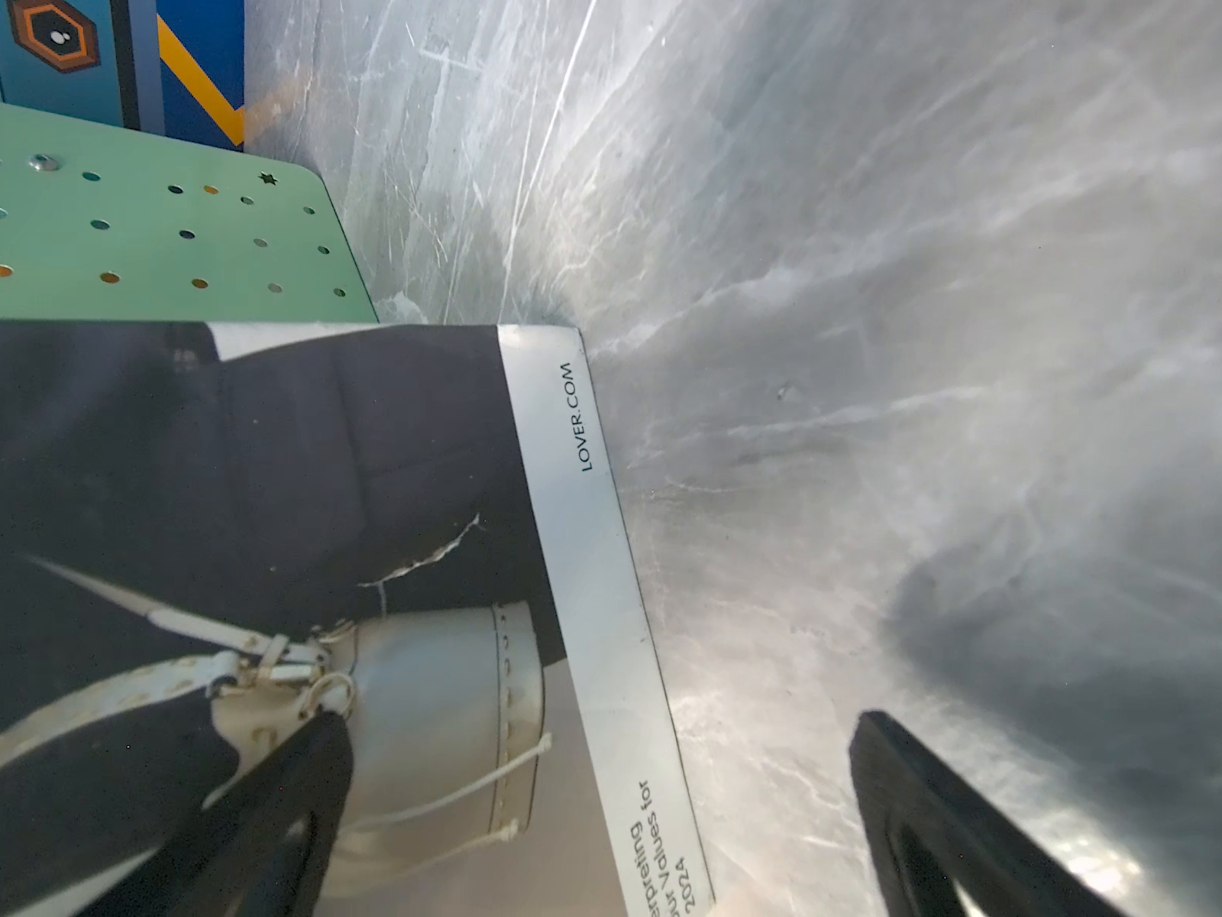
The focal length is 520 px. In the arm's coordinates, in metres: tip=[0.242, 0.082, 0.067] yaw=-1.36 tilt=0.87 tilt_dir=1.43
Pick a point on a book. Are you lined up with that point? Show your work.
Book: at (220, 533)
Going straight down, the gripper lands at: (753, 625)
Error right in the picture ≈ -0.072 m
Error up in the picture ≈ 0.029 m
Picture right, in the arm's axes = (cos(yaw), sin(yaw)) = (cos(-1.36), sin(-1.36)) = (0.209, -0.978)
Picture up, in the arm's axes = (-sin(yaw), cos(yaw)) = (0.978, 0.209)
Move = error right × picture right + error up × picture up = -0.072 × (0.209, -0.978) + 0.029 × (0.978, 0.209) = (0.013, 0.076) m
Target = tip + move = (0.242, 0.082) + (0.013, 0.076) = (0.255, 0.158) m
Length of the move = √(0.013² + 0.076²) = 0.077 m
Lined up (within 0.02 m)? 0.077 ≥ 0.02, so no
